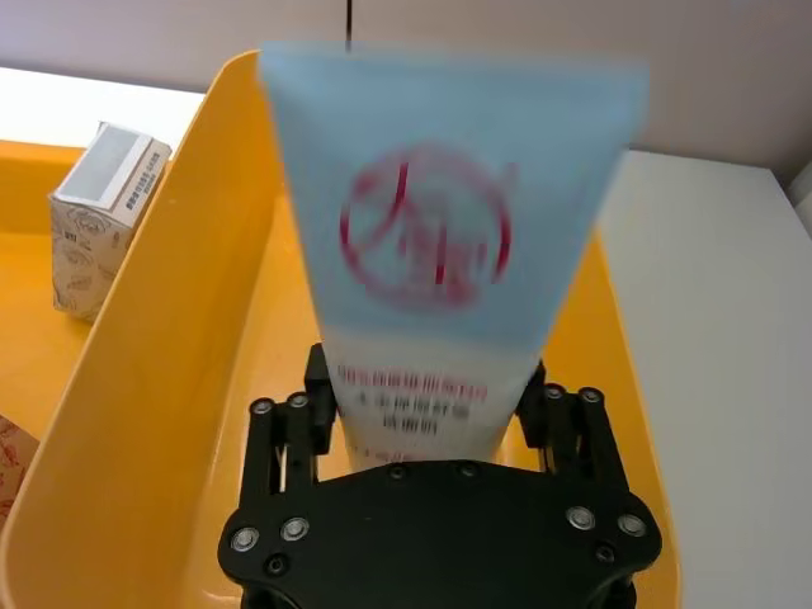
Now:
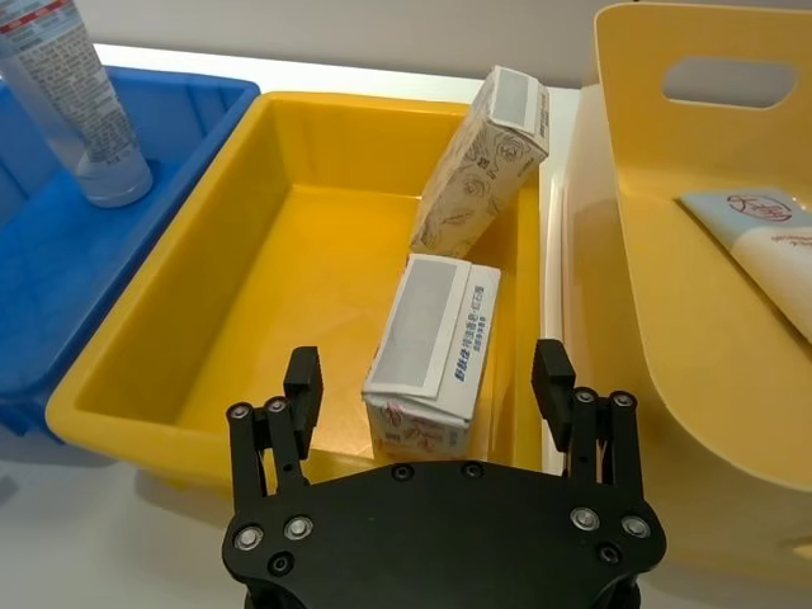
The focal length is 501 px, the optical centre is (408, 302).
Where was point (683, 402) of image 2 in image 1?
hidden
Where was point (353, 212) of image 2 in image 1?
[12, 261]
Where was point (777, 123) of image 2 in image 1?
hidden
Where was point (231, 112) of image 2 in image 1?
out of view
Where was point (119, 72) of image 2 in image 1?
out of view
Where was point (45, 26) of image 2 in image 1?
out of view
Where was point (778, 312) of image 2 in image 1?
hidden
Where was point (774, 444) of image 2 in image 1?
hidden
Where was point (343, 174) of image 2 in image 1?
out of view
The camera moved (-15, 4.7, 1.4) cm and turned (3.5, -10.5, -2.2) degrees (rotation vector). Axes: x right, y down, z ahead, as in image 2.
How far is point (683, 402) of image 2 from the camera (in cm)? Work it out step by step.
In image 1: hidden, so can't triangulate
Depth ≈ 26.0 cm
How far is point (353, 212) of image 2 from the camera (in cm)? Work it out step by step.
In image 1: (12, 261)
Lens distortion: small
Corrected for the turn = (12, 261) rotated by (-3.5, 10.5, 2.2) degrees = (146, 283)
Parallax in x = 146 − 353 = -207 px
Pixels from centre = 146 − 408 = -262 px
Depth = (focal length × move right − pixels from centre × move ahead) / parallax = (501 × (-15) − (-262) × 1.4) / (-207) = (-7515 − (-366.8)) / (-207) = -7148.2 / (-207) = 34.5 cm
